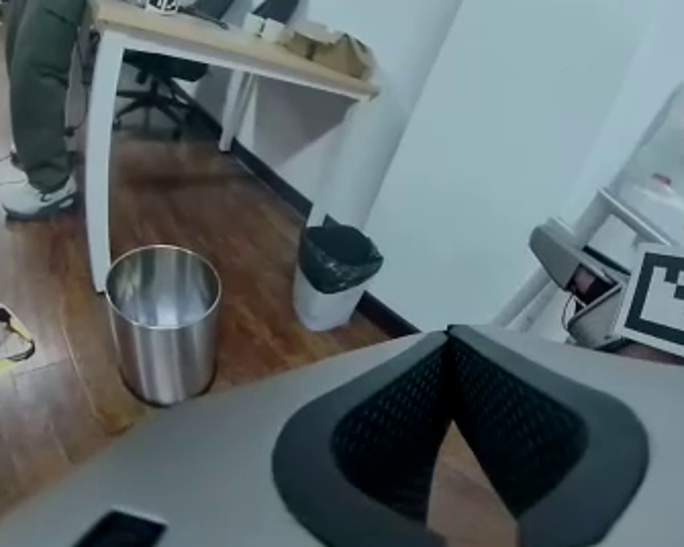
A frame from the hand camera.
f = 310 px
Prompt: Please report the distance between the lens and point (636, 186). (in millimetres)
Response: 572 mm

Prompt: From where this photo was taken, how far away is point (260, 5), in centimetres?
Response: 127 cm

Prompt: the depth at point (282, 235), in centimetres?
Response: 146 cm

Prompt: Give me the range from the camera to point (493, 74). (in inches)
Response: 25 in

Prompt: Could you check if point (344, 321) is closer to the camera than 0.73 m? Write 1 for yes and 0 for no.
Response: 0

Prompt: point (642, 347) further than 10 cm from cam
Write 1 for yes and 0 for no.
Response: 1

